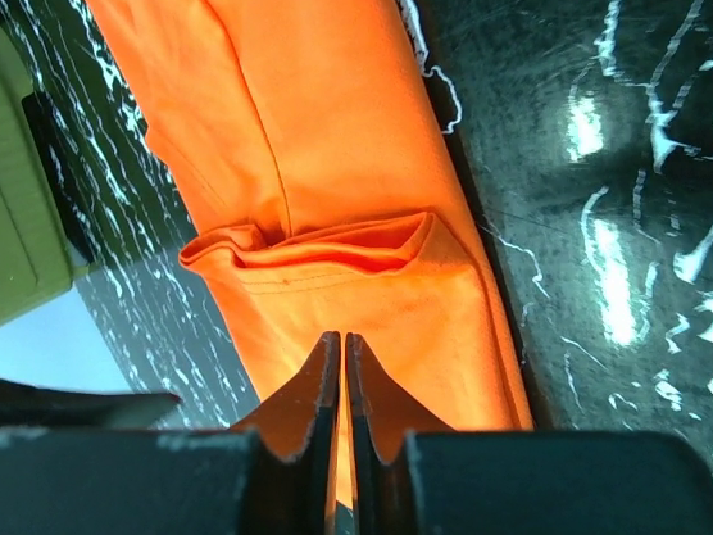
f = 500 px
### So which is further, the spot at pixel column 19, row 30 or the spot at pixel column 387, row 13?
the spot at pixel column 19, row 30

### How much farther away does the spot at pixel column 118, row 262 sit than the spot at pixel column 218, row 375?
70 mm

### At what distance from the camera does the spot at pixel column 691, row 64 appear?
117 mm

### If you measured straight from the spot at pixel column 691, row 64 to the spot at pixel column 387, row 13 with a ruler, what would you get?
88 mm

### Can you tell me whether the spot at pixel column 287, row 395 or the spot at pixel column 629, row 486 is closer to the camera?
the spot at pixel column 629, row 486

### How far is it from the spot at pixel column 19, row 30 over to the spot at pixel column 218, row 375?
352 mm

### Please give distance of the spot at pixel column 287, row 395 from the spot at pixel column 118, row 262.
504 mm

